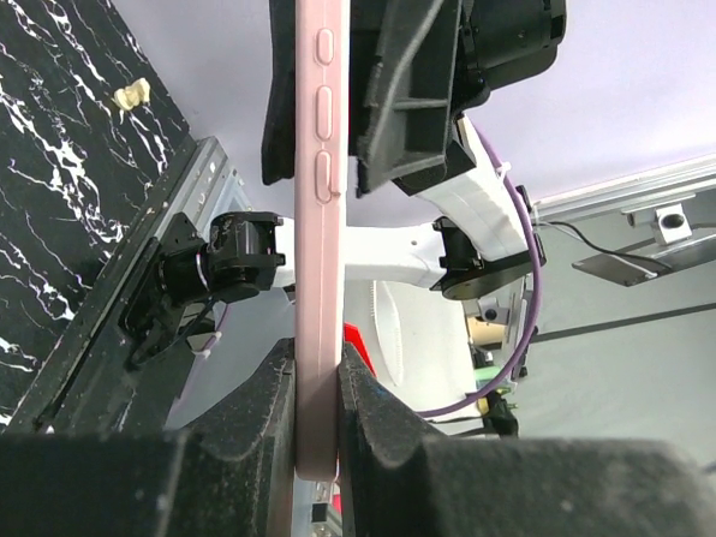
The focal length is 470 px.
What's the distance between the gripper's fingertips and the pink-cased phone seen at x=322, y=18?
Close to 9.1 cm.

